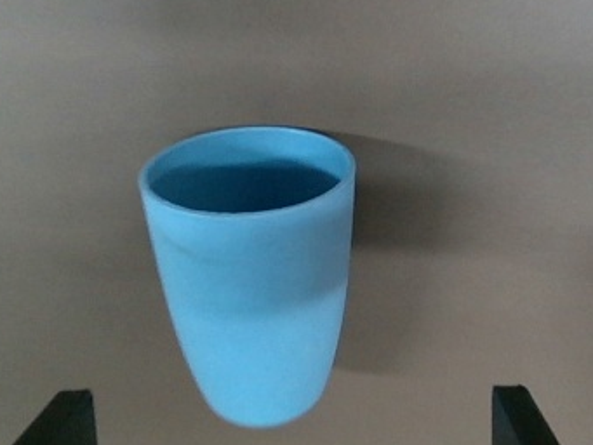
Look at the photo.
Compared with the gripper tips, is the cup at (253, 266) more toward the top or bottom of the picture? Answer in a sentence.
The cup at (253, 266) is nearer the top of the picture than the gripper tips.

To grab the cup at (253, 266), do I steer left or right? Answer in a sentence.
In this image, the cup at (253, 266) sits on the gripper's left.

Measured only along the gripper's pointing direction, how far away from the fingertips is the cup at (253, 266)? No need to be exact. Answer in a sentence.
The approach-axis offset between the TCP and the cup at (253, 266) is 7 centimetres.

